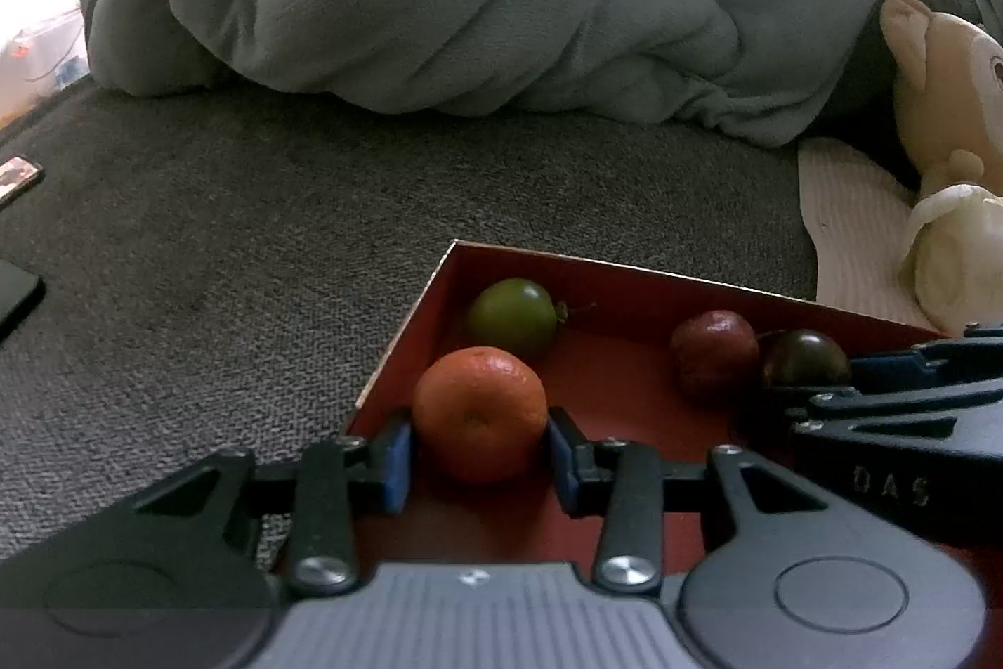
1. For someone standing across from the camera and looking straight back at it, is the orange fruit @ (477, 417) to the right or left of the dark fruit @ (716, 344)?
right
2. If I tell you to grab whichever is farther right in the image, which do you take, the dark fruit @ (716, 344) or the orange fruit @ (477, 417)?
the dark fruit
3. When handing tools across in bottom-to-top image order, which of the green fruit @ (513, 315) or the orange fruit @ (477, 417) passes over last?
the green fruit
